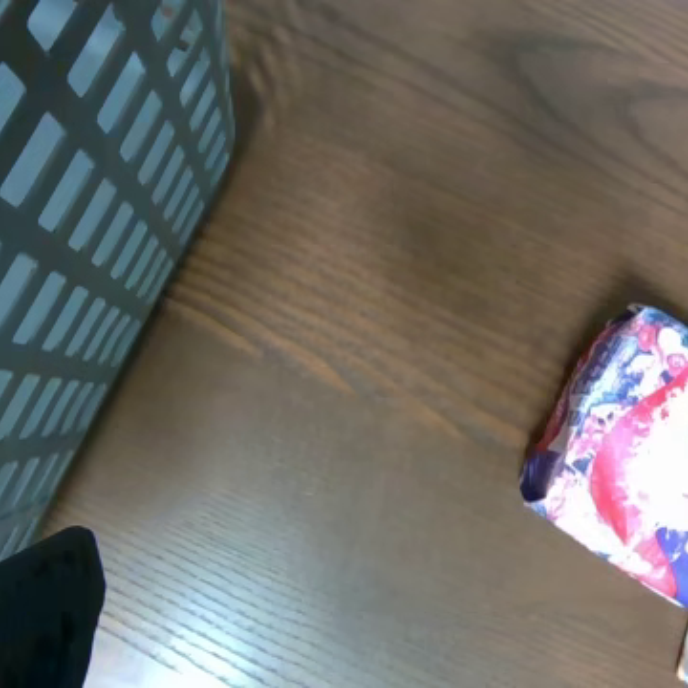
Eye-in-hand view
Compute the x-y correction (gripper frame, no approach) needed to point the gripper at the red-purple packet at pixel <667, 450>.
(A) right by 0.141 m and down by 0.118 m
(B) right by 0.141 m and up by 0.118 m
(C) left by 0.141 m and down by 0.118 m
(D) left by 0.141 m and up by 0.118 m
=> A
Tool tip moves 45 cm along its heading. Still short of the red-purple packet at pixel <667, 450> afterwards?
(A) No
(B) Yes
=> A
